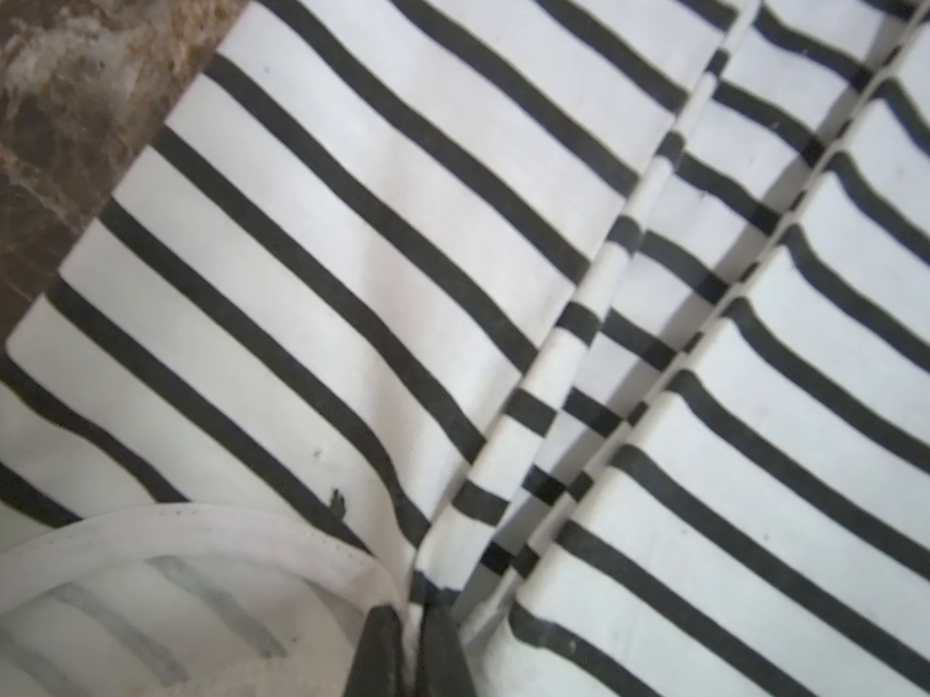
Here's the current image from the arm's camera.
Operator: In the wrist cam view, is the striped cloth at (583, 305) up or down from where the gripper points, and by how much? (Unit: cm) Digits only. Use signs: + is up.
Robot: 5.0
Operator: Find the left/right offset of the striped cloth relative to the tips of the gripper. (Unit: cm) Digits only. Use signs: + is right.
Robot: 3.5
Operator: How far does the hand have to reach forward to get level with the striped cloth? (Unit: cm) Digits only.
Robot: 3.1
